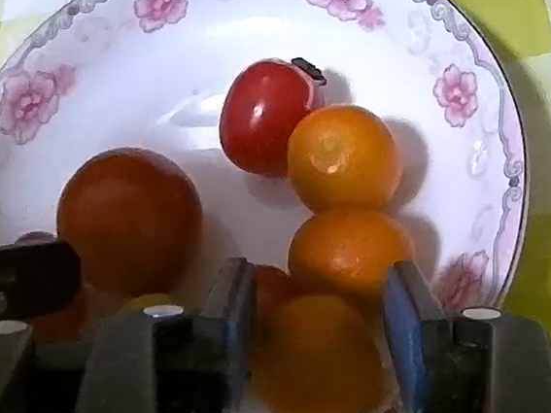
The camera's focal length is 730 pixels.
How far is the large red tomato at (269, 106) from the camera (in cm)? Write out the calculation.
Actual size: about 3.6 cm
Edge pixels: (240, 167), (291, 61)
Size in the image = sqrt((291 - 240)^2 + (167 - 61)^2) = 118 px
Depth = focal length * actual size / size in the image = 730 * 3.6 / 118 = 22.3 cm
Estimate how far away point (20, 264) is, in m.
0.152
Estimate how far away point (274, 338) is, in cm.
16.6
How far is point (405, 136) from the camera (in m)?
0.226
